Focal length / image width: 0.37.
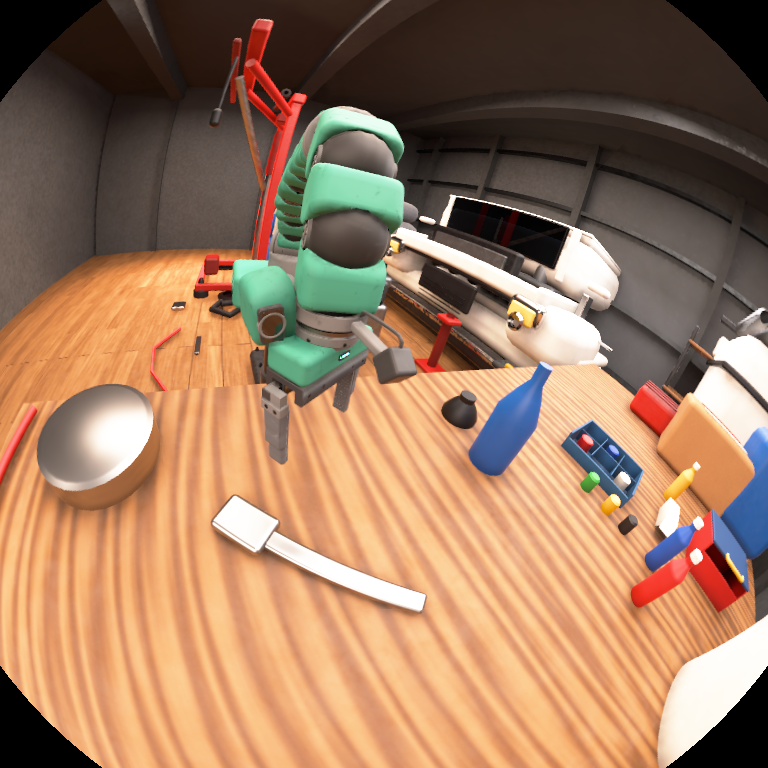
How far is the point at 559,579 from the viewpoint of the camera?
1.237ft

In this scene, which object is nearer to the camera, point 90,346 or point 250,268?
point 250,268

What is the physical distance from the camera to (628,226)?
238.2cm

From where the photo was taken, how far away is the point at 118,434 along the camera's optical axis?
1.046 feet

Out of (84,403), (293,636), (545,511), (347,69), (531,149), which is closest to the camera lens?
(293,636)

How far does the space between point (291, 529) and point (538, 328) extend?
7.385 ft

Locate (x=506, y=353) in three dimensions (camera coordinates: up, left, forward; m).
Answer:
(0.291, -1.168, 2.558)

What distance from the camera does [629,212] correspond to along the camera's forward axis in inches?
90.74

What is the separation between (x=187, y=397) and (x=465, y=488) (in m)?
0.612

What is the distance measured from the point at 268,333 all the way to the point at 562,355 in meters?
2.270

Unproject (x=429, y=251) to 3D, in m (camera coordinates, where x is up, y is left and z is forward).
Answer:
(1.507, -0.518, 3.002)

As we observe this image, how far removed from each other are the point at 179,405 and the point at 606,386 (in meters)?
2.071

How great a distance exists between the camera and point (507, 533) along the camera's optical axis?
0.456 m

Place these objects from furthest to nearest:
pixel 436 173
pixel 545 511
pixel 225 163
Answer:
pixel 436 173, pixel 225 163, pixel 545 511

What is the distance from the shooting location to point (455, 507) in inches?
19.18

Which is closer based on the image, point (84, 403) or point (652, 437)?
point (84, 403)

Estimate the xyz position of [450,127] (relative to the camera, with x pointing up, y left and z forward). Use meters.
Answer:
(5.217, -1.353, 4.078)

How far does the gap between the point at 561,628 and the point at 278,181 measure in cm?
402.5

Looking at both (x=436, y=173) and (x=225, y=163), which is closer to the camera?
(x=225, y=163)

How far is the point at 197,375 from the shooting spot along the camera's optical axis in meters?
1.791

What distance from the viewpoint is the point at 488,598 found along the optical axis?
13.41 inches

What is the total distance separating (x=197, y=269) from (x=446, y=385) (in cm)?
463.3

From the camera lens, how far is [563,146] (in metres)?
2.776
